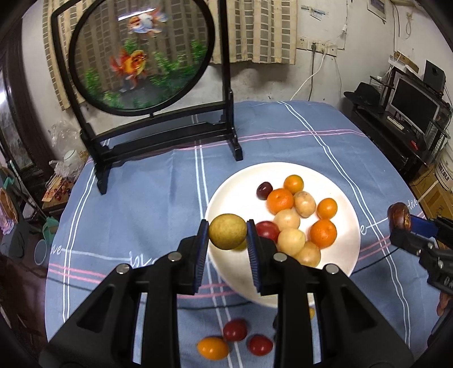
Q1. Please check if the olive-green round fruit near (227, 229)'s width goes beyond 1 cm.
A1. yes

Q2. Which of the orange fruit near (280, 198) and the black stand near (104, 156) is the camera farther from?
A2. the black stand

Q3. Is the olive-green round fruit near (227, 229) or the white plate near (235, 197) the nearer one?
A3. the olive-green round fruit

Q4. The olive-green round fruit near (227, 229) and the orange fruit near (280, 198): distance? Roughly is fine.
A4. around 18 cm

